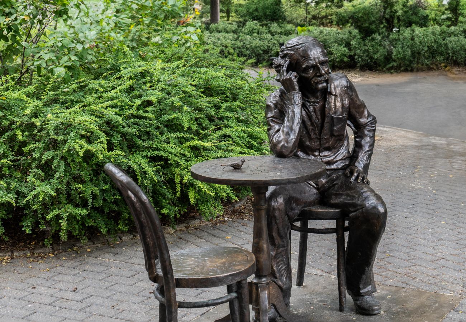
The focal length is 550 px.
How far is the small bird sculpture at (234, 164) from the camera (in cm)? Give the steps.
Edge pixels: (221, 166), (244, 159)
Actual size ≈ 15.2 cm
Size in the image = sqrt((244 - 221)^2 + (166 - 159)^2) = 24 px
Depth = focal length * actual size / size in the image = 550 * 15.2 / 24 = 348.3 cm
